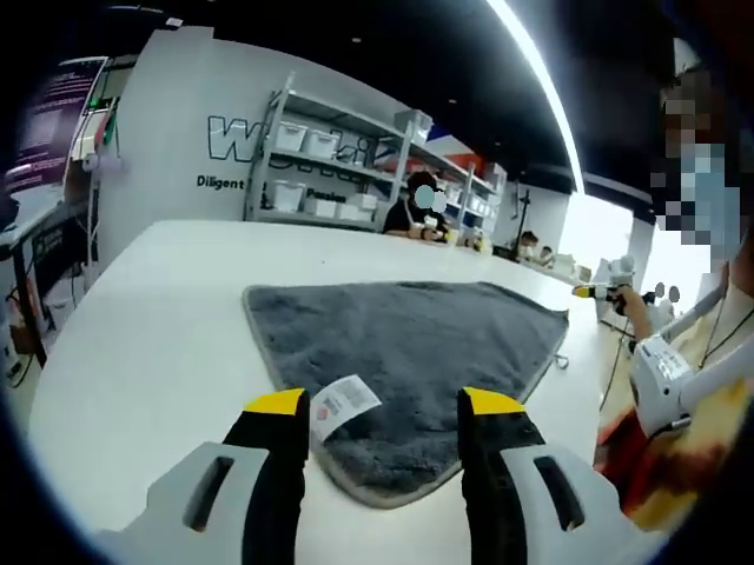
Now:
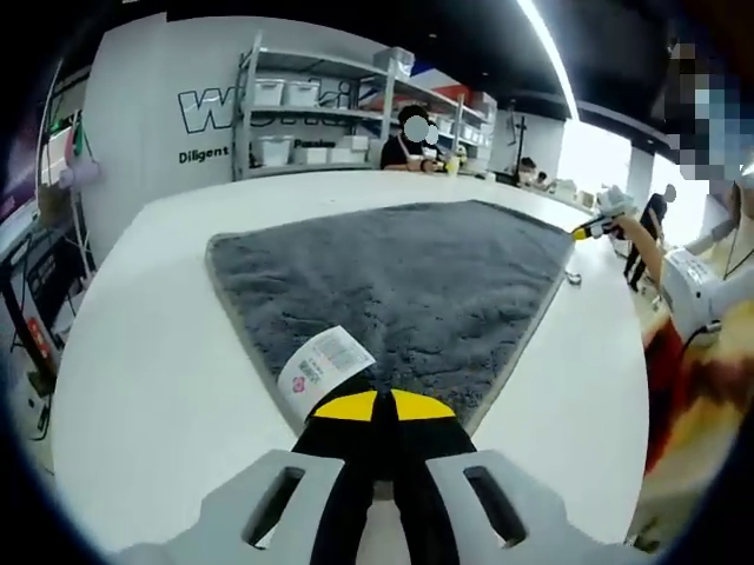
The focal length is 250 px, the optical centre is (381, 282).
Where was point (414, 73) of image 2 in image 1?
[430, 138]
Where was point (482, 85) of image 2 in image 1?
[494, 155]
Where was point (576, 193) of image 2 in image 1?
[574, 268]
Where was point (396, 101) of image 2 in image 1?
[409, 165]
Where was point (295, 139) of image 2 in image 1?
[308, 188]
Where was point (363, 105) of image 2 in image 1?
[378, 164]
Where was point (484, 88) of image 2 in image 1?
[496, 159]
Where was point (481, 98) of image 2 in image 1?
[492, 168]
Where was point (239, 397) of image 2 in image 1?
[202, 414]
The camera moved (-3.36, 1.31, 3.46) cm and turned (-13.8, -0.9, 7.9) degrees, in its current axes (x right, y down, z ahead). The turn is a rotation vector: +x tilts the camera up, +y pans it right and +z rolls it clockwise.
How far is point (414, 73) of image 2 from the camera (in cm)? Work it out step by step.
In image 1: (430, 138)
Lens distortion: too large to triangulate
Depth ≈ 301.4 cm
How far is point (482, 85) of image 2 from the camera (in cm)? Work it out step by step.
In image 1: (494, 155)
Lens distortion: too large to triangulate
Depth ≈ 375.5 cm
